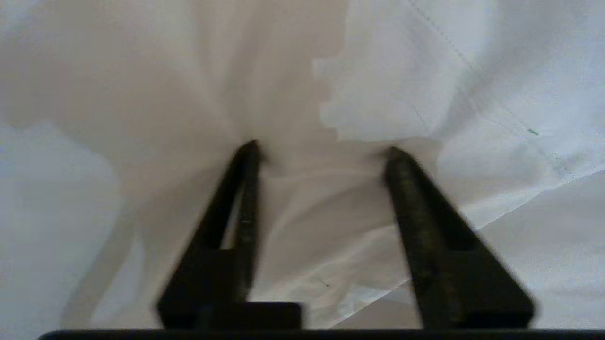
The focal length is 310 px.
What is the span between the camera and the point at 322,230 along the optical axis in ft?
0.445

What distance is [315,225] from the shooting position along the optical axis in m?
0.135

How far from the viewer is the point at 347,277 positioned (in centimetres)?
14.9
